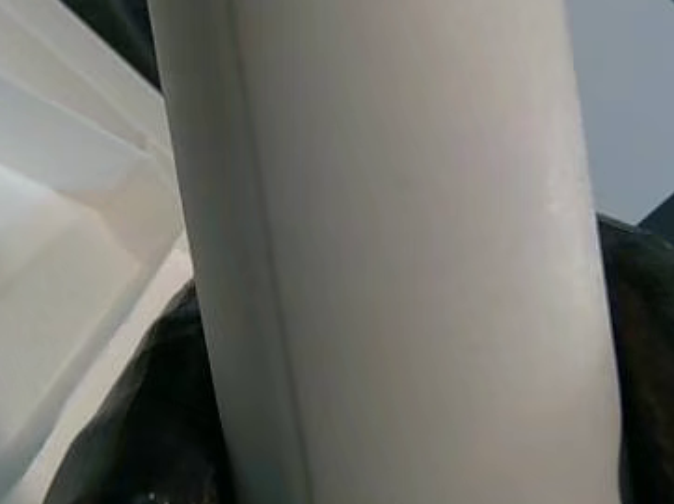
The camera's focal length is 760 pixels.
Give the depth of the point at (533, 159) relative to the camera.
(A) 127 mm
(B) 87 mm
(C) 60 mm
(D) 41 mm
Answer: C
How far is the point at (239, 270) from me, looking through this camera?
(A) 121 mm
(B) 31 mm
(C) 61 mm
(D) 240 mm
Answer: C
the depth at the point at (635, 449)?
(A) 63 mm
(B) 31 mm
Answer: A
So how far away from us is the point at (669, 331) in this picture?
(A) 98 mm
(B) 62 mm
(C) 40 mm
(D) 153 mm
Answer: B
